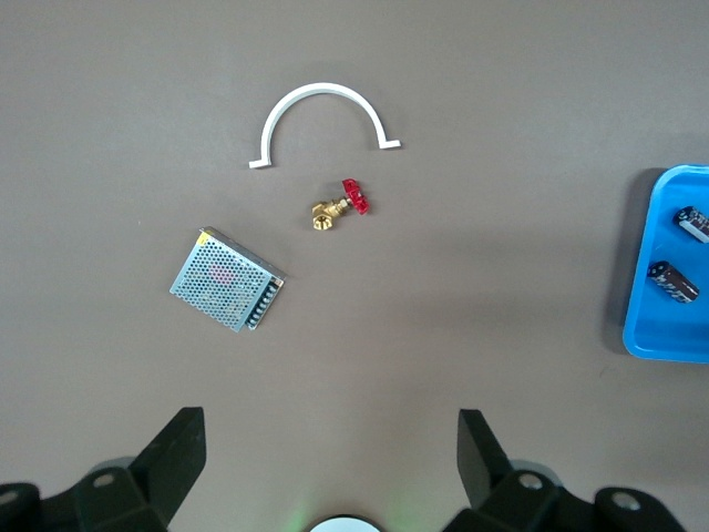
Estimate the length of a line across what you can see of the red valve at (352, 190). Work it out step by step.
Physical size ~ 4.8 cm
Edges: (346, 179), (365, 212)
Size in pixels = sqrt((365 - 346)**2 + (212 - 179)**2) = 38 px
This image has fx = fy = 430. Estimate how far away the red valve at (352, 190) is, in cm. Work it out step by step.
Distance = focal length * physical size / size in pixels = 430 * 4.8 / 38 = 54.3 cm
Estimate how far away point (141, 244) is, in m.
0.61
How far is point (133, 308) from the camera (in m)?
0.63
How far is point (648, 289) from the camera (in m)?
0.60
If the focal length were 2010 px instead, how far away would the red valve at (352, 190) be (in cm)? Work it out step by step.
Distance = focal length * physical size / size in pixels = 2010 * 4.8 / 38 = 253.9 cm
